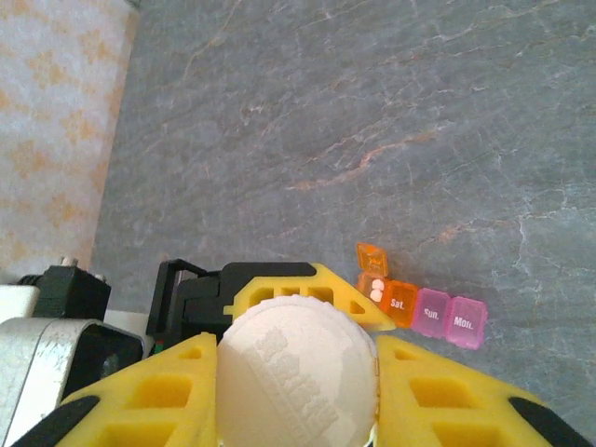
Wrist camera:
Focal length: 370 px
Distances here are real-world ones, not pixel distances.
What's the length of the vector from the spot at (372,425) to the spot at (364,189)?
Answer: Roughly 33.4 centimeters in a straight line.
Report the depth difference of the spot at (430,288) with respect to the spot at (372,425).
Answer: Roughly 27.9 centimeters farther from the camera.
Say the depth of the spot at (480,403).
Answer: Estimated at 6.2 centimeters.
